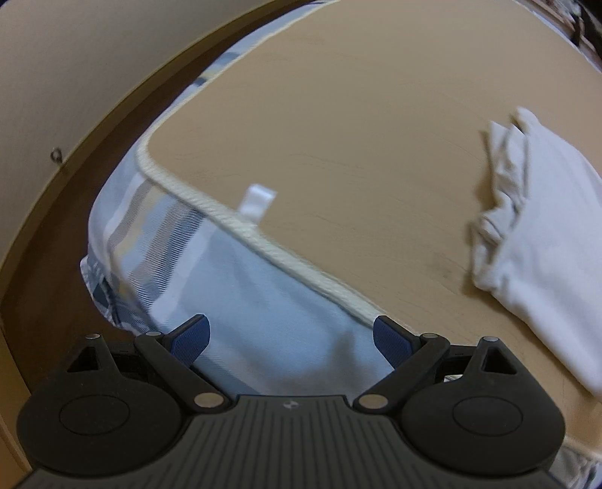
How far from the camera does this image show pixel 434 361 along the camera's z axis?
7.7cm

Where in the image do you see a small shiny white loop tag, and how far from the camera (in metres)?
[256, 199], 0.240 metres

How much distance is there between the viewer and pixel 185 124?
275mm

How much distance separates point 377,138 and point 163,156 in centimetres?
22.3

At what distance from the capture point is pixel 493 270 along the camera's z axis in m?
0.189

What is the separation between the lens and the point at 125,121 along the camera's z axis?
1.106m

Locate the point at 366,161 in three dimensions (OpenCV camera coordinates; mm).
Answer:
(69, -86, 249)

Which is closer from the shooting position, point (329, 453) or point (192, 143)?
point (329, 453)

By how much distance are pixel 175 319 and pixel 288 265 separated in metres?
0.104

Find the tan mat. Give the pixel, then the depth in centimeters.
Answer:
[339, 132], 26.1 centimeters

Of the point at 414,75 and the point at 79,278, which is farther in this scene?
the point at 79,278

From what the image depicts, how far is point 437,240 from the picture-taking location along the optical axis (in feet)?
0.733

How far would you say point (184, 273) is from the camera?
224 millimetres

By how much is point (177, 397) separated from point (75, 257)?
123.0 cm

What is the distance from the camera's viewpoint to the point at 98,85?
83.4 centimetres

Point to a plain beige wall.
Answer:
(68, 60)

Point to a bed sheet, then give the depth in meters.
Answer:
(158, 241), 0.234 meters

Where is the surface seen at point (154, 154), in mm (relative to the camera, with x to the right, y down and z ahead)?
(-151, -107, 264)

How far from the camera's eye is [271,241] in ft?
0.745

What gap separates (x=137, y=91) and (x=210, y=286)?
4.431 feet

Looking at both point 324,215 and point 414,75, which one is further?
point 414,75
